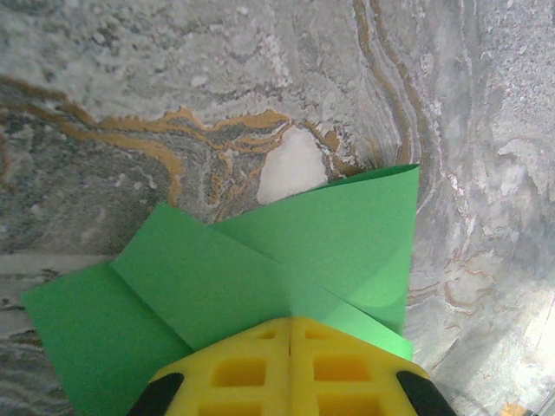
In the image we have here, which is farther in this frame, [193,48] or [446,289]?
[446,289]

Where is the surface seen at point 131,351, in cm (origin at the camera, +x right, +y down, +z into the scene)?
(-2.9, 2.8, 6.5)

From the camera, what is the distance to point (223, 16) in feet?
0.197

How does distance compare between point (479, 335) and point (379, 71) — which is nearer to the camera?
point (379, 71)

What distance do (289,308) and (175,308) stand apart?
0.030 meters

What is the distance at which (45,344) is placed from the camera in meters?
0.057

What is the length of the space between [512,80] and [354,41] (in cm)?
9.1

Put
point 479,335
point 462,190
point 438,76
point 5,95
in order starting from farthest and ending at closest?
point 479,335 > point 462,190 > point 438,76 > point 5,95

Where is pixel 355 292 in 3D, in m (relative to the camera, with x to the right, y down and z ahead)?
(0.022, 0.025, 0.101)

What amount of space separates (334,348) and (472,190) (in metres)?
0.100

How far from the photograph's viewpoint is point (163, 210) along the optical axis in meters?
0.063

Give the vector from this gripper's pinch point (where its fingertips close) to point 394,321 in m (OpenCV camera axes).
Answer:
(0.038, 0.004, 0.025)

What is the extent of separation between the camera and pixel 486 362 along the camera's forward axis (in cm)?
22.2

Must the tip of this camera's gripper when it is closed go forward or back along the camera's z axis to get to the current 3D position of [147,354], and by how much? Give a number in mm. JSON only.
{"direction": "back", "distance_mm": 25}

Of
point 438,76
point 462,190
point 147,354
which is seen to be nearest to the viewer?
point 147,354

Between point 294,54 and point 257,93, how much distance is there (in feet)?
0.040

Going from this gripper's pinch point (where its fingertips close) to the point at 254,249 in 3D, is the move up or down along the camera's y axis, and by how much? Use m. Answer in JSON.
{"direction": "up", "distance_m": 0.026}

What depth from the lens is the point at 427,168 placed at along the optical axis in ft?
0.371

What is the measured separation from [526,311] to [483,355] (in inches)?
2.51

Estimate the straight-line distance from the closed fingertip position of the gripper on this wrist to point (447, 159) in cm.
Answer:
8.2

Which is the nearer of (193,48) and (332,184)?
(193,48)

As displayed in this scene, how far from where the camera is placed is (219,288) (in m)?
0.074

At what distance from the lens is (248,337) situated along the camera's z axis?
3.05 inches

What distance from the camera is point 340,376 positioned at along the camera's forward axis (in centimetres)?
7.3

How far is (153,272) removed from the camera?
64mm

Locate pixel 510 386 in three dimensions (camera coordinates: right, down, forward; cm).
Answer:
(19.4, 15.2, 28.5)

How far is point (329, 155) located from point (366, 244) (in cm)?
3.0
